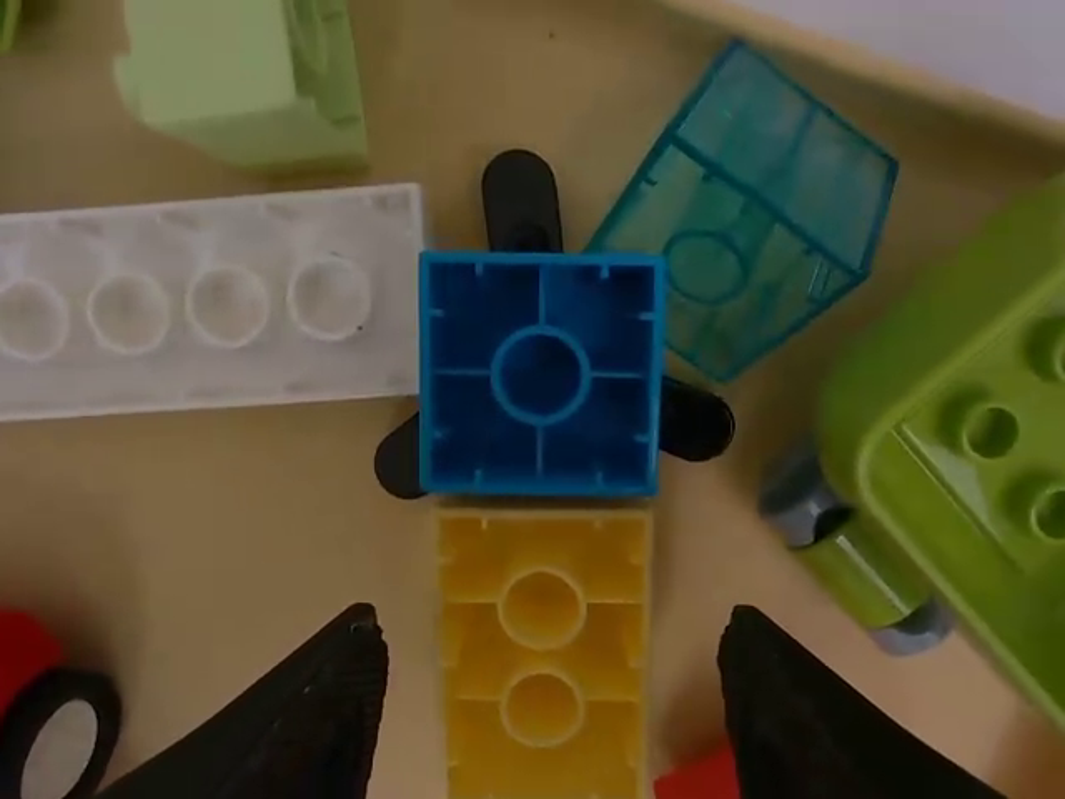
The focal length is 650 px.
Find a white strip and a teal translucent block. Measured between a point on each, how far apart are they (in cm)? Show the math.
White strip: pixel (217, 300), depth ≈ 10.0 cm
Teal translucent block: pixel (747, 210), depth ≈ 8.6 cm
Difference across the image ≈ 7.9 cm
Depth difference = 10.0 - 8.6 = 1.4 cm
Total distance = √(difference across the image² + depth difference²) = √(7.9² + 1.4²) = 8.0 cm
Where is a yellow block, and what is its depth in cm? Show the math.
Location: (543, 650)
Opposite edges: (441, 652), (644, 652)
Size in pixels = 644 - 441 = 203 px
True size ≈ 3.0 cm
Depth = focal length · true size / size in pixels = 650 · 3.0 / 203 = 9.6 cm
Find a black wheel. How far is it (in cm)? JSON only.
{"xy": [60, 716], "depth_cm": 11.2}
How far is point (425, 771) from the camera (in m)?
0.125
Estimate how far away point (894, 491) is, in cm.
7.6
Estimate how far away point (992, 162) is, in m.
0.107
